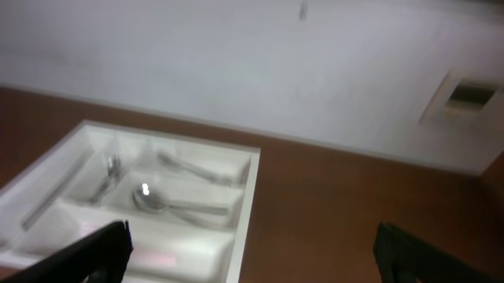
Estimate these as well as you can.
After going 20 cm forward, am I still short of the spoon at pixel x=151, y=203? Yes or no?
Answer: Yes.
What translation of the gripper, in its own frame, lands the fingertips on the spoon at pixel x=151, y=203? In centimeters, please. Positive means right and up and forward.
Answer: -19.1, -24.2, 32.3
